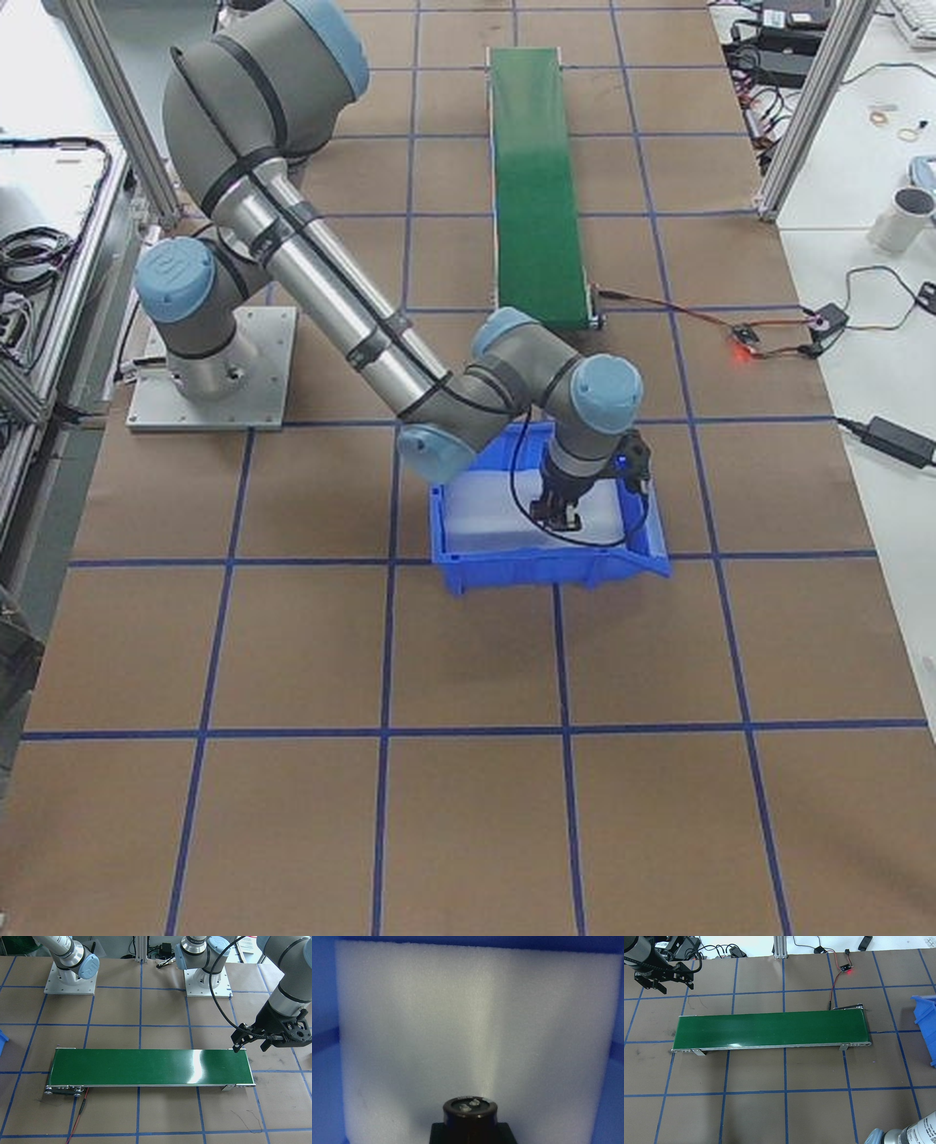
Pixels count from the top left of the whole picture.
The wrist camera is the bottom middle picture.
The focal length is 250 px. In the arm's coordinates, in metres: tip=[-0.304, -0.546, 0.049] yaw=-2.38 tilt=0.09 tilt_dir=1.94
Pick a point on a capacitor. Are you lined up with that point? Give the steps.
Capacitor: at (470, 1121)
Where the gripper would land: (468, 1117)
Gap right in the picture ≈ -0.001 m
Gap up in the picture ≈ 0.026 m
Picture right, in the arm's axes = (cos(yaw), sin(yaw)) = (cos(-2.38), sin(-2.38)) = (-0.724, -0.690)
Picture up, in the arm's axes = (-sin(yaw), cos(yaw)) = (0.690, -0.724)
Move = gap right × picture right + gap up × picture up = -0.001 × (-0.724, -0.690) + 0.026 × (0.690, -0.724) = (0.019, -0.018) m
Goal = tip + move = (-0.304, -0.546) + (0.019, -0.018) = (-0.285, -0.564) m
Length of the move = √(0.019² + (-0.018)²) = 0.026 m
Lined up (within 0.02 m)? 0.026 ≥ 0.02, so no
